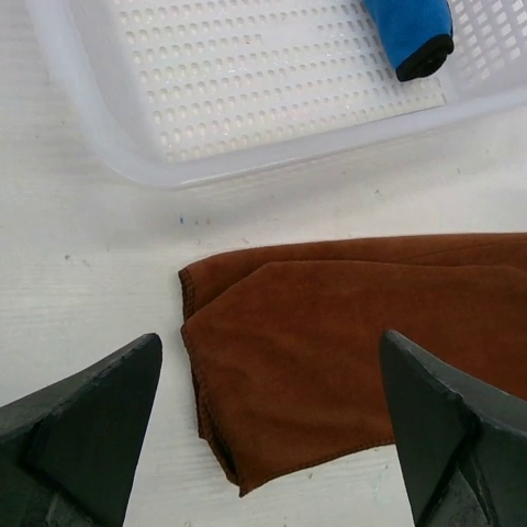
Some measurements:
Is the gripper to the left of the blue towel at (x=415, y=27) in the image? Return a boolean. True
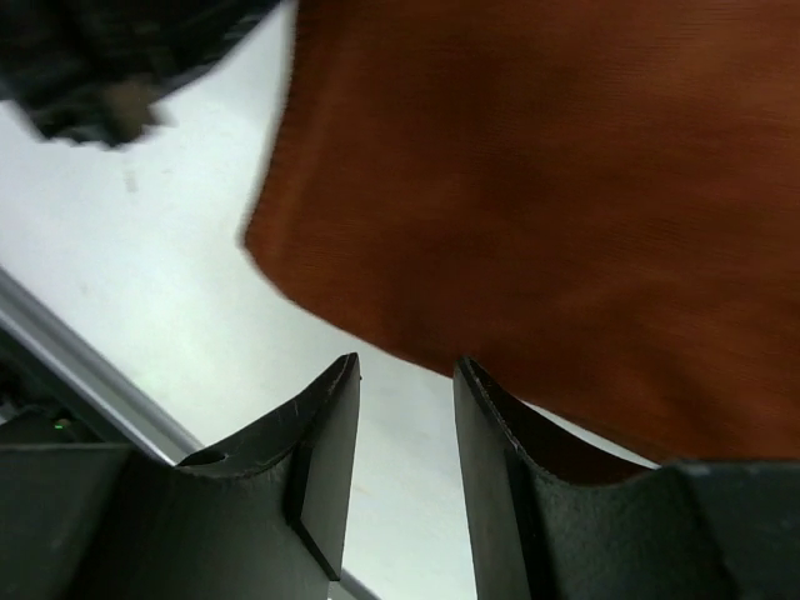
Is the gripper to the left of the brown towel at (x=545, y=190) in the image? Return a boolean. True
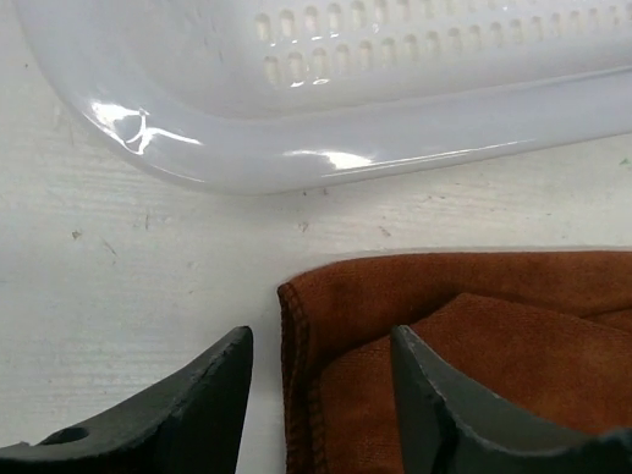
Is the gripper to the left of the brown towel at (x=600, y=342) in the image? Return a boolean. True
